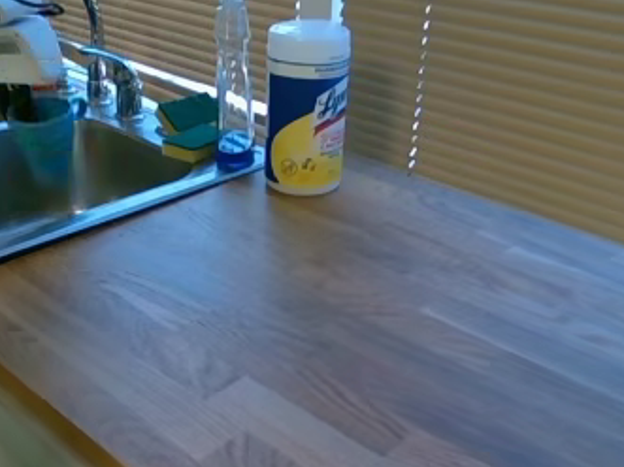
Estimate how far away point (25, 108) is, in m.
0.95
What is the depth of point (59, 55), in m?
0.88
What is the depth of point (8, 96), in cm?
94.6
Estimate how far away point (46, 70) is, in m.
0.87
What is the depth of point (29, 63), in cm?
87.4
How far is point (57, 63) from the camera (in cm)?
88.2
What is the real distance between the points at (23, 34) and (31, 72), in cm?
4.9
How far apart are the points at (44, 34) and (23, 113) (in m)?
0.13
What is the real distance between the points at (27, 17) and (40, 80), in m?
0.07
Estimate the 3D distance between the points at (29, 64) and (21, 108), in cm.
8.7
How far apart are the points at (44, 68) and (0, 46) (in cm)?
7.0
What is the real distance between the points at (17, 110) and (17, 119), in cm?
1.5
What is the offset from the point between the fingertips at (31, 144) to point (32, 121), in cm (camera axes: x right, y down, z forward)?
0.9, -2.5, -2.2
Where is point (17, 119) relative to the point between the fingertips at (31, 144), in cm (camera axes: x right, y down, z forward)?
-0.7, -2.5, -3.4
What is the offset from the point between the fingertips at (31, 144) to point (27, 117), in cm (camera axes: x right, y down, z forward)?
0.5, -2.8, -3.3
